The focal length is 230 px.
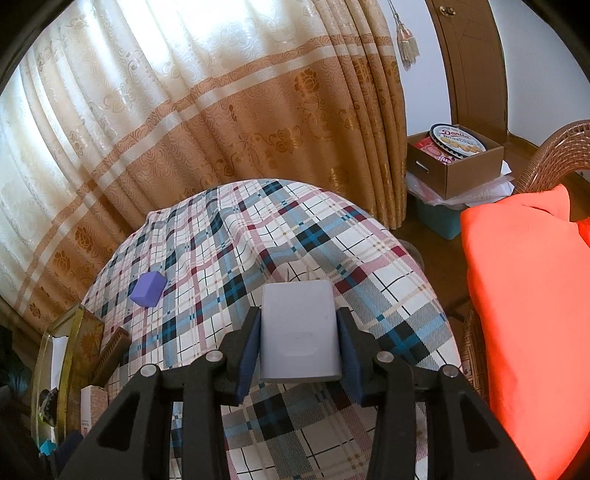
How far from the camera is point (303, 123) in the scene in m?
0.576

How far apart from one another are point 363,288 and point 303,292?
0.138ft

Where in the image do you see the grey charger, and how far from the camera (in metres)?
(299,332), 0.104 metres

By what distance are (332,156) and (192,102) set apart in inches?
17.75

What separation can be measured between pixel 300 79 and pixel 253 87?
0.476 ft

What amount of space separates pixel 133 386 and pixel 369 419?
0.337ft

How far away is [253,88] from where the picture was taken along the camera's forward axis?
451 mm

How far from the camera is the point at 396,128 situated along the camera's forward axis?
22.81 inches

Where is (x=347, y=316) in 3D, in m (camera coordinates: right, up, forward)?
(0.024, -0.029, 0.103)

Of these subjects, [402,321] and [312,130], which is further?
[312,130]

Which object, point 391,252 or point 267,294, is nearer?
point 267,294

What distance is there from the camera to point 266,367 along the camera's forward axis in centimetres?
9.6

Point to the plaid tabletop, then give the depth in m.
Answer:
(332, 266), 0.155 m

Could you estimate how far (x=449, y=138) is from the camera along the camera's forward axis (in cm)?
63.7

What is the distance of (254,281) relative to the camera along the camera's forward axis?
17.9 centimetres

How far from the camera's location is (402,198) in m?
0.762

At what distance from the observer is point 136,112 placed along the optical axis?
337 mm

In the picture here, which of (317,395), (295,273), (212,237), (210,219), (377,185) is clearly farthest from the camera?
(377,185)

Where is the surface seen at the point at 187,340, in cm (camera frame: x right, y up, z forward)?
(-9.3, -7.3, 16.7)
